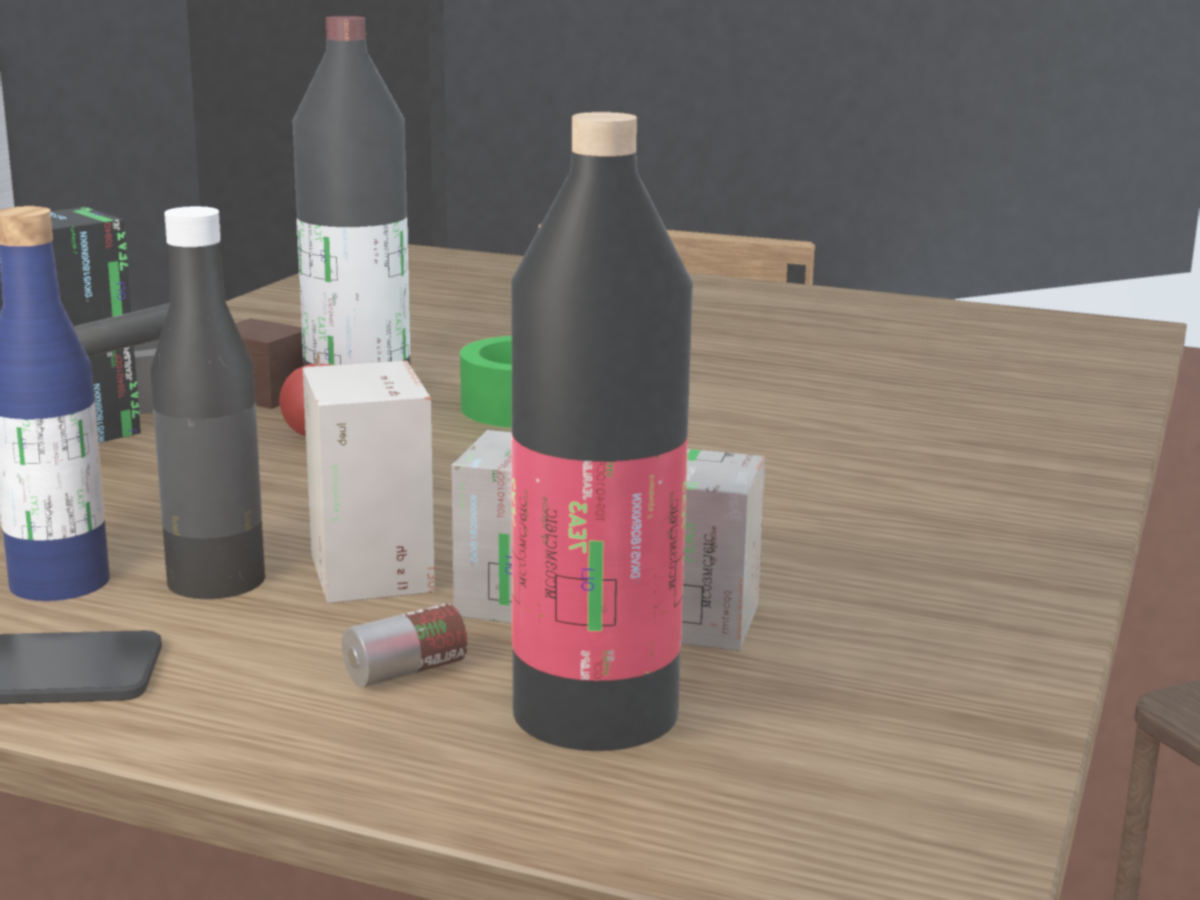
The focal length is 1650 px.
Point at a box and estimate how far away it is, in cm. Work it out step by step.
Position in the image: (369, 480)
Edges: (365, 363), (376, 597)
Span in pixels = √((376 − 365)² + (597 − 363)²) = 234 px
True span ≈ 14.4 cm
Depth = focal length × true span / span in pixels = 1650 × 14.4 / 234 = 101.5 cm
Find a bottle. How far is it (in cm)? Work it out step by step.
Position in the image: (46, 426)
Edges: (25, 207), (60, 600)
Span in pixels = √((60 − 25)² + (600 − 207)²) = 395 px
True span ≈ 23.6 cm
Depth = focal length × true span / span in pixels = 1650 × 23.6 / 395 = 98.6 cm
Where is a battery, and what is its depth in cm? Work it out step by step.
Position in the image: (404, 644)
Edges: (344, 660), (465, 630)
Span in pixels = √((465 − 344)² + (660 − 630)²) = 125 px
True span ≈ 6.8 cm
Depth = focal length × true span / span in pixels = 1650 × 6.8 / 125 = 89.8 cm
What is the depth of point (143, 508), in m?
1.145
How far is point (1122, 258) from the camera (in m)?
5.935
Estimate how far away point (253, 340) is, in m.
1.349
